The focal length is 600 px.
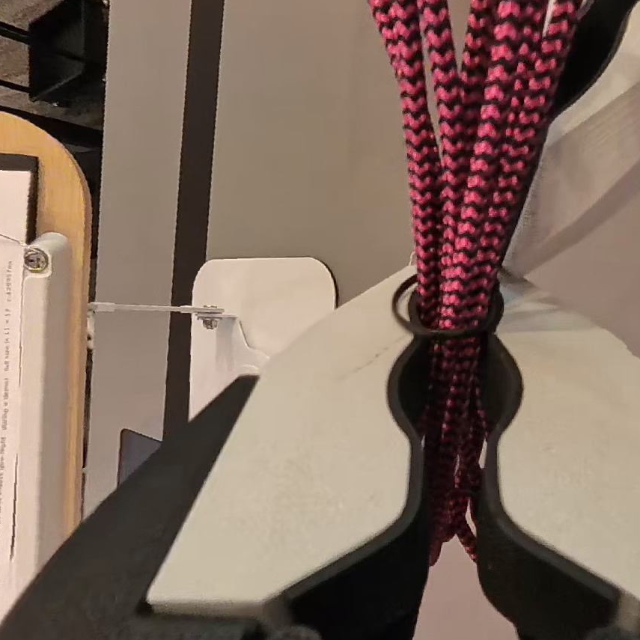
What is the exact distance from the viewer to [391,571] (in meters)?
0.070

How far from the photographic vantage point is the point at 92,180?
2.128 metres

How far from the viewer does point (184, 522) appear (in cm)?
7.7

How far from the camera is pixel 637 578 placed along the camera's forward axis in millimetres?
58

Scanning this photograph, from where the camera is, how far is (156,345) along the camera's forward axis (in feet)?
1.981

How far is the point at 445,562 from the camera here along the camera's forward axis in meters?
0.366

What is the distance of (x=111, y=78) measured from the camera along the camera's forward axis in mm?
667

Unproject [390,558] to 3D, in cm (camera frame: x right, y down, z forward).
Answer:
(0.9, 2.7, 6.9)

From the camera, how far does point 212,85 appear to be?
21.39 inches

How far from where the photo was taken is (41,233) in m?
0.355
